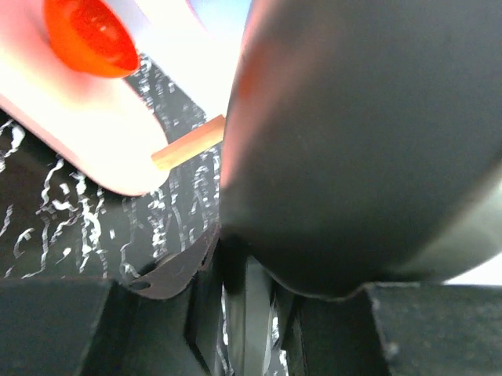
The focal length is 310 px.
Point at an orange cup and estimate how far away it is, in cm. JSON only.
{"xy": [95, 25], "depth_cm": 35.8}
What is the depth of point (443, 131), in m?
0.044
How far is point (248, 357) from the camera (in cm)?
10.9
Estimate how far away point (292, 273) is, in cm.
7.0
